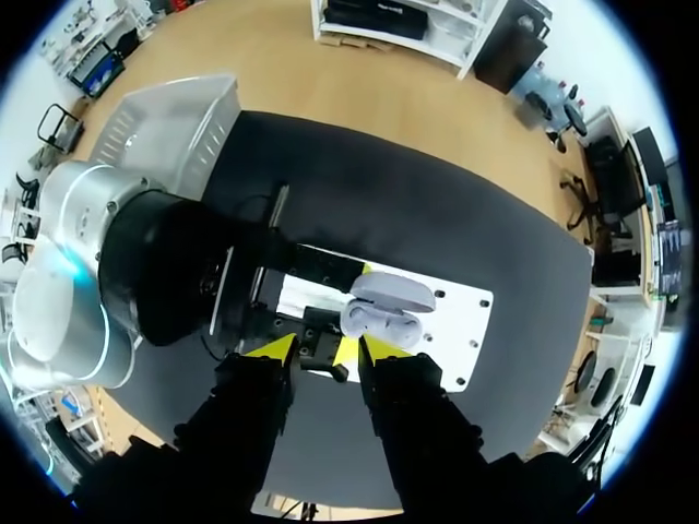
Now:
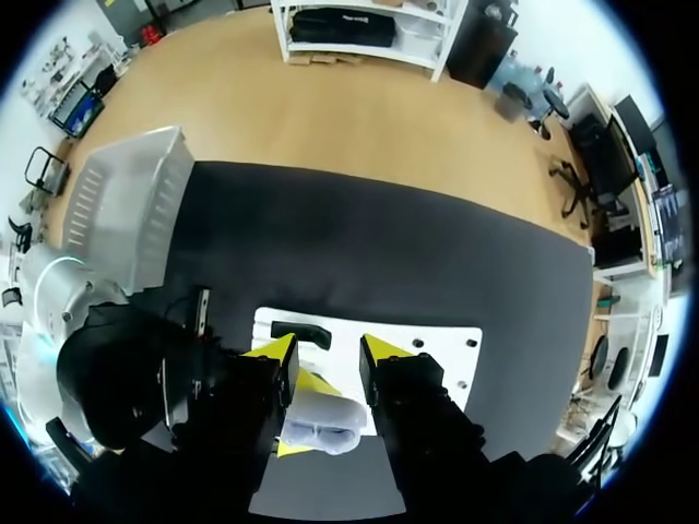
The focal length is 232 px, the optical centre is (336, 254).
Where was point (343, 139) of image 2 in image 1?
[366, 120]
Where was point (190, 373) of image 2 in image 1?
[256, 263]
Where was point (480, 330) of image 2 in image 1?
[492, 294]
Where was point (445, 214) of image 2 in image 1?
[468, 187]
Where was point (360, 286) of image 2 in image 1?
[393, 235]
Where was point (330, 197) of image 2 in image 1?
[371, 155]
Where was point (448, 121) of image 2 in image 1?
[469, 118]
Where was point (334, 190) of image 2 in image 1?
[376, 150]
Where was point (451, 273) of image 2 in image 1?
[470, 238]
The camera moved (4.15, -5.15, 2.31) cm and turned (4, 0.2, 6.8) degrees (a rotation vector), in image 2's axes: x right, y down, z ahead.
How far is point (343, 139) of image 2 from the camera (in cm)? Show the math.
Same point in image 1: (366, 120)
Lens distortion: too large to triangulate
Depth by eye ~ 115.0 cm
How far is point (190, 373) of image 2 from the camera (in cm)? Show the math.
Same point in image 1: (256, 263)
Lens distortion: too large to triangulate
Depth by eye ~ 10.3 cm
